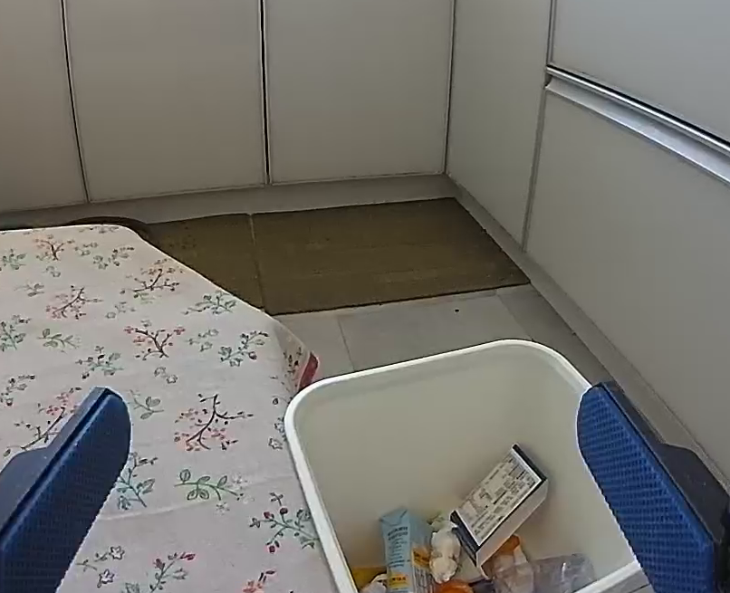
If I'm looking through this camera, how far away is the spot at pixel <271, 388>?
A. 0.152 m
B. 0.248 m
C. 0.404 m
C
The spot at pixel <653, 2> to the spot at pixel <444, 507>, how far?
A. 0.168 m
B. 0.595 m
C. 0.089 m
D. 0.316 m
B
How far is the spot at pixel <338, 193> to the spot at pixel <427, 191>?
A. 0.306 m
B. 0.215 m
B
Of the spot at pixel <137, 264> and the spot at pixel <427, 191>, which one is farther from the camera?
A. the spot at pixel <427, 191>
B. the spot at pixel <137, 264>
A
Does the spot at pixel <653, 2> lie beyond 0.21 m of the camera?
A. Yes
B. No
A
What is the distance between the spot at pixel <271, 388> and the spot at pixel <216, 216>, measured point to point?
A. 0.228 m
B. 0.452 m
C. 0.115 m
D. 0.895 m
D
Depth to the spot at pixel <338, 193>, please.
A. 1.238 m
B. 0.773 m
A
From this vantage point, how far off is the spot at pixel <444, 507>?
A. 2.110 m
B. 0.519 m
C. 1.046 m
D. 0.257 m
B
